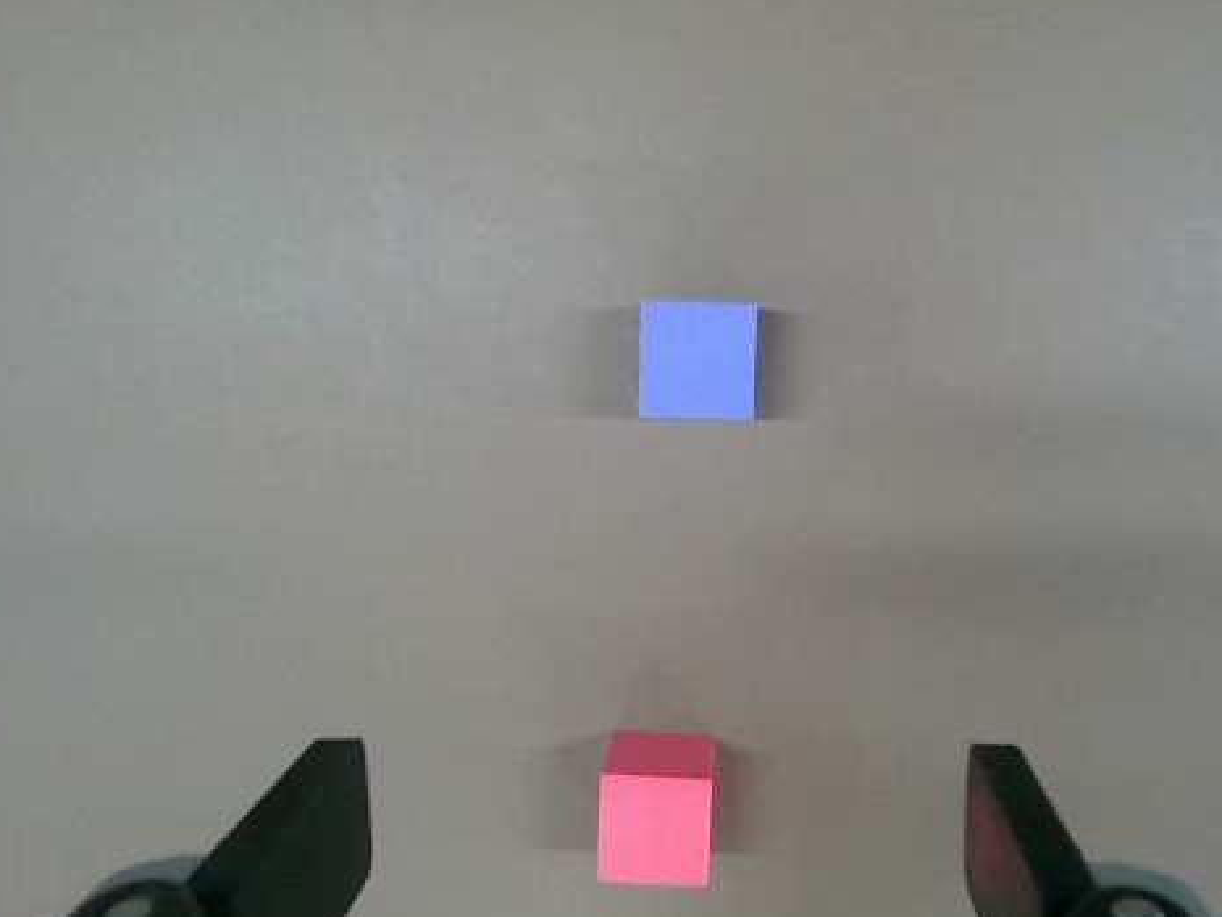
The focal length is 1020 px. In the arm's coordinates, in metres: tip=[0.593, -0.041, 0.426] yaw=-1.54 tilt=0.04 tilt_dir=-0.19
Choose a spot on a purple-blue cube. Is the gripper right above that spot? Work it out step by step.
Purple-blue cube: pixel (697, 342)
Where the gripper would land: (708, 492)
Gap right in the picture ~ -0.002 m
Gap up in the picture ~ 0.085 m
Picture right, in the arm's axes = (cos(yaw), sin(yaw)) = (cos(-1.54), sin(-1.54)) = (0.031, -1.000)
Picture up, in the arm's axes = (-sin(yaw), cos(yaw)) = (1.000, 0.031)
Move = gap right * picture right + gap up * picture up = -0.002 * (0.031, -1.000) + 0.085 * (1.000, 0.031) = (0.085, 0.005) m
Target = tip + move = (0.593, -0.041) + (0.085, 0.005) = (0.678, -0.036) m
Distance to move = sqrt(0.085**2 + 0.005**2) = 0.085 m
Lined up (within 0.02 m)? 0.085 >= 0.02, so no
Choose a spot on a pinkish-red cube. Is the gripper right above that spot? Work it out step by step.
Pinkish-red cube: pixel (655, 781)
Where the gripper would land: (708, 492)
Gap right in the picture ~ -0.032 m
Gap up in the picture ~ -0.152 m
Picture right, in the arm's axes = (cos(yaw), sin(yaw)) = (cos(-1.54), sin(-1.54)) = (0.031, -1.000)
Picture up, in the arm's axes = (-sin(yaw), cos(yaw)) = (1.000, 0.031)
Move = gap right * picture right + gap up * picture up = -0.032 * (0.031, -1.000) + (-0.152) * (1.000, 0.031) = (-0.153, 0.027) m
Target = tip + move = (0.593, -0.041) + (-0.153, 0.027) = (0.440, -0.014) m
Distance to move = sqrt((-0.153)**2 + 0.027**2) = 0.155 m
Lined up (within 0.02 m)? 0.155 >= 0.02, so no
